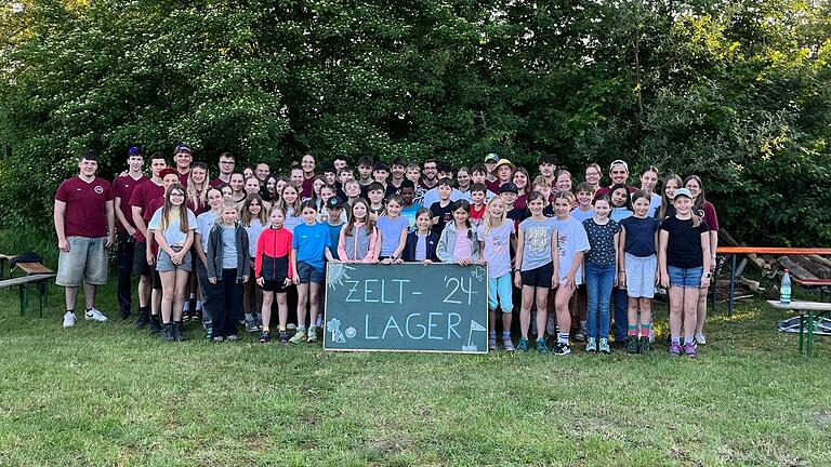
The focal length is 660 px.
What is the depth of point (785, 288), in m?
6.859
